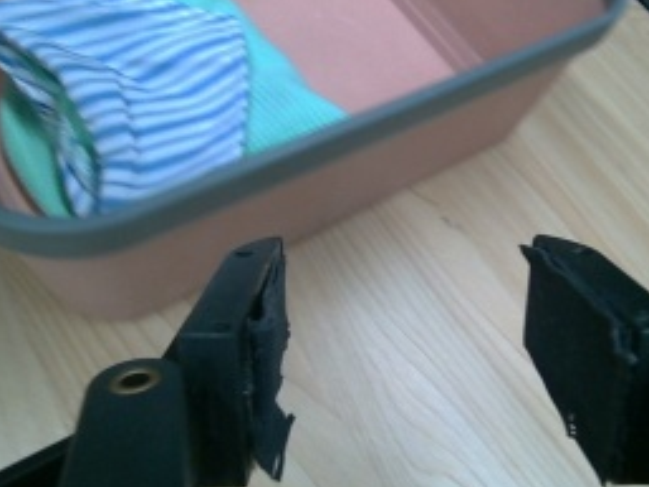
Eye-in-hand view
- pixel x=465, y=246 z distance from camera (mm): 259
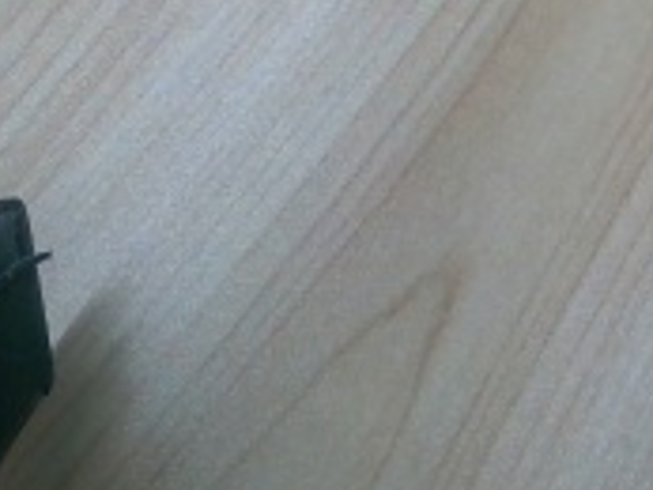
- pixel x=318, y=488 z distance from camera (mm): 90
